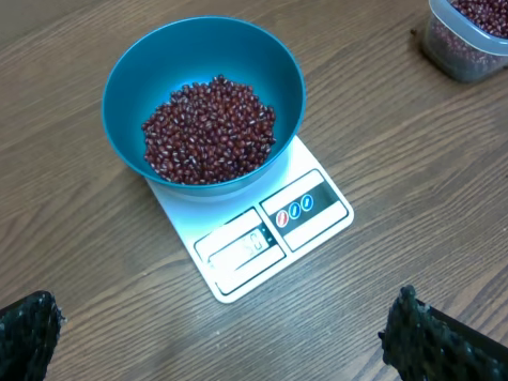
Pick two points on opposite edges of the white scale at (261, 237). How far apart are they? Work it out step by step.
Physical size ~ 15.2 cm
Edges: (185, 244), (320, 163)
Apparent size = sqrt((320 - 185)**2 + (244 - 163)**2) = 157 px
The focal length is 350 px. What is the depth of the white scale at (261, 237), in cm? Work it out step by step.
Depth = focal length * physical size / apparent size = 350 * 15.2 / 157 = 33.9 cm
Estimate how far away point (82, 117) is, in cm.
40.9
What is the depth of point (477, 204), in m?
0.338
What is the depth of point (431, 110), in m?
0.382
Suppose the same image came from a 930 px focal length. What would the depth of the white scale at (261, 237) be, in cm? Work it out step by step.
Depth = focal length * physical size / apparent size = 930 * 15.2 / 157 = 90.0 cm
